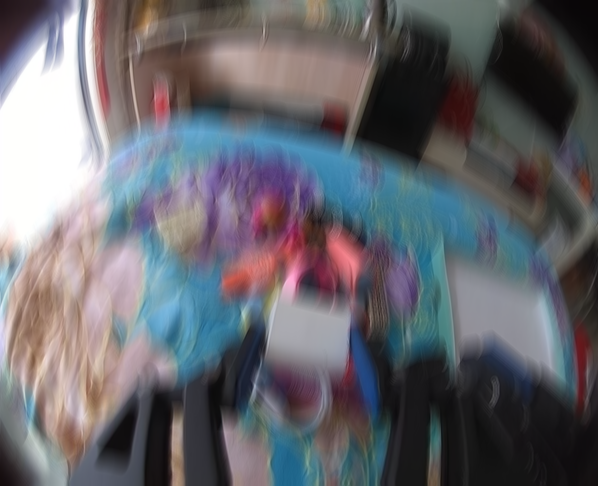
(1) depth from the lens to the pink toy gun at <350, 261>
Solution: Around 17.0 centimetres.
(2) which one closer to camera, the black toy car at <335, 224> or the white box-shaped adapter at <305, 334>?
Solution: That's the white box-shaped adapter.
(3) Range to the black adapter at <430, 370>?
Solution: Roughly 13.0 centimetres.
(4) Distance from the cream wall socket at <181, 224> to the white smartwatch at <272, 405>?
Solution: It's about 17.6 centimetres.
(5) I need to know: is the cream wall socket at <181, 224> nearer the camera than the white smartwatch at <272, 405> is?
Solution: No
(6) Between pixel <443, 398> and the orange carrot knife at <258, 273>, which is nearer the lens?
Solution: Pixel <443, 398> is closest.
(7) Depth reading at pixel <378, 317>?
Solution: Roughly 18.6 centimetres from the viewpoint.
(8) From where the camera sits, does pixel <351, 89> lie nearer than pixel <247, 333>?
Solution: No
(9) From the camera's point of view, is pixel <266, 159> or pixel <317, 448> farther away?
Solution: That would be pixel <266, 159>.
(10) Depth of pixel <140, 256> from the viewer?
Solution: Estimated at 19.1 centimetres.
